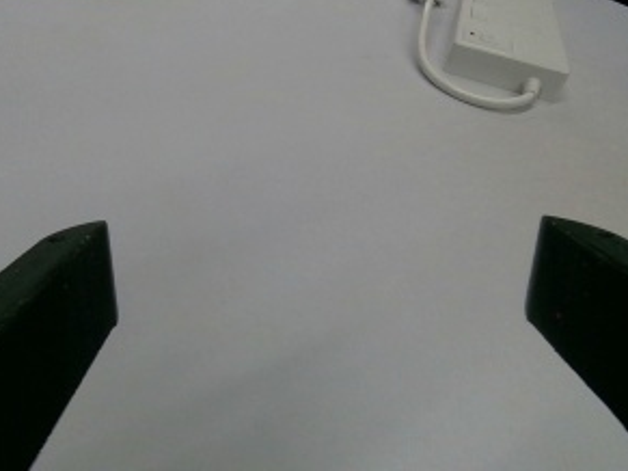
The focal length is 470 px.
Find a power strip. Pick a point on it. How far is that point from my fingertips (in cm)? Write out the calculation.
Where the fingertips would meet: pixel (312, 243), depth ≈ 11.4 cm
Power strip: pixel (508, 44), depth ≈ 36.1 cm
Ahead = object depth − fingertip depth = 36.1 − 11.4 = 24.7 cm
Right of the fingertips ≈ 17.3 cm
Down from the fingertips ≈ -13.8 cm
Straight-line distance = √(ahead² + right² + down²) = √(24.7² + 17.3² + (-13.8)²) = 33.2 cm
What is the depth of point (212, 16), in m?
0.394
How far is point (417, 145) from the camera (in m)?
0.290
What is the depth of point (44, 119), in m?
0.264
